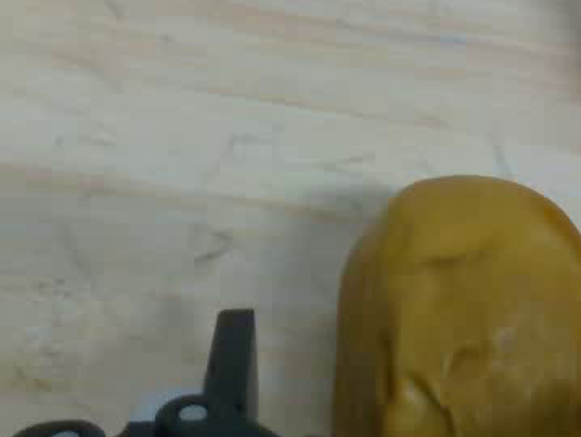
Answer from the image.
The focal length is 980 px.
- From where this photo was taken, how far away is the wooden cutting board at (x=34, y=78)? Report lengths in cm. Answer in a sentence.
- The camera sees the wooden cutting board at (x=34, y=78) at a depth of 22.2 centimeters.
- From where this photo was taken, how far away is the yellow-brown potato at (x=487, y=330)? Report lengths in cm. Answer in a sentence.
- The camera sees the yellow-brown potato at (x=487, y=330) at a depth of 16.6 centimeters.
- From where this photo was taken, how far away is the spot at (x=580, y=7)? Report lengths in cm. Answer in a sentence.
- The camera sees the spot at (x=580, y=7) at a depth of 24.3 centimeters.
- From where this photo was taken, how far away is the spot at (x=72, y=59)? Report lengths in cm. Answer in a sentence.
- The camera sees the spot at (x=72, y=59) at a depth of 22.4 centimeters.
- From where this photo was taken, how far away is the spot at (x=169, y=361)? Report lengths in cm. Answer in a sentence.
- The camera sees the spot at (x=169, y=361) at a depth of 20.6 centimeters.
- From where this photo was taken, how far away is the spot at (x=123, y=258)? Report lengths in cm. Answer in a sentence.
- The camera sees the spot at (x=123, y=258) at a depth of 21.2 centimeters.
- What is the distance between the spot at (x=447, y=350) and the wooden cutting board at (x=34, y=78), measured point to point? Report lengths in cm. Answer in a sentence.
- The spot at (x=447, y=350) and the wooden cutting board at (x=34, y=78) sit about 11.5 centimeters from each other.
